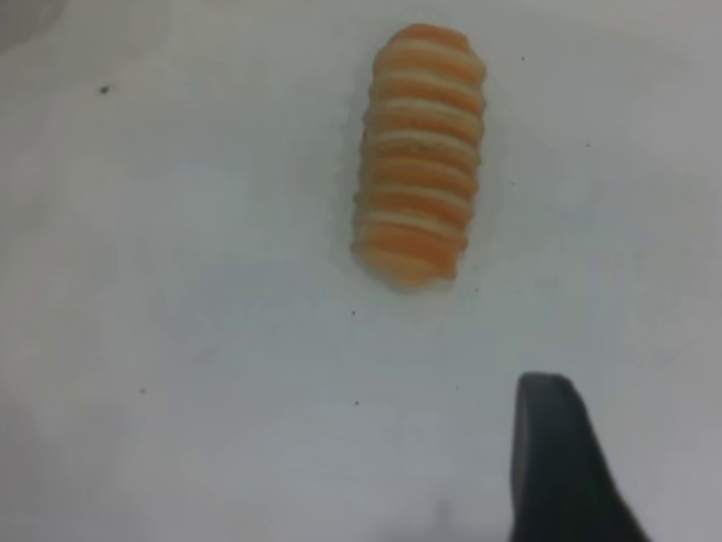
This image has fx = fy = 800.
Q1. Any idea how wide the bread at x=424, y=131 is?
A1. About 6.2 centimeters.

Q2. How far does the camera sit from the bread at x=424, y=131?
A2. 40.9 centimeters or so.

